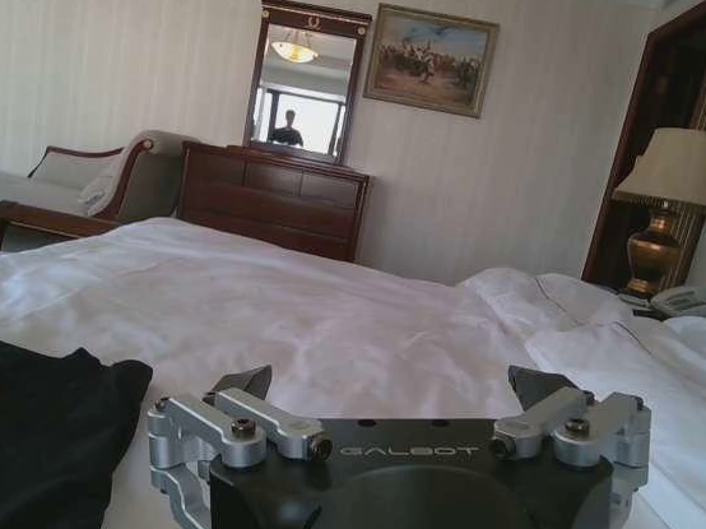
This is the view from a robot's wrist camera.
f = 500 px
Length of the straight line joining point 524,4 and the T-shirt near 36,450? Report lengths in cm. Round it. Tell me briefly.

About 360 cm, straight-line.

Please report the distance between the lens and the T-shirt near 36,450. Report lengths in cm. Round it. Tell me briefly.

Depth: 44 cm.

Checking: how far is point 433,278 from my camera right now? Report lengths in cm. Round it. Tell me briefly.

About 354 cm from the camera.

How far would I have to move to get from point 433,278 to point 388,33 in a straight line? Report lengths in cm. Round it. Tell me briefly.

169 cm or so.

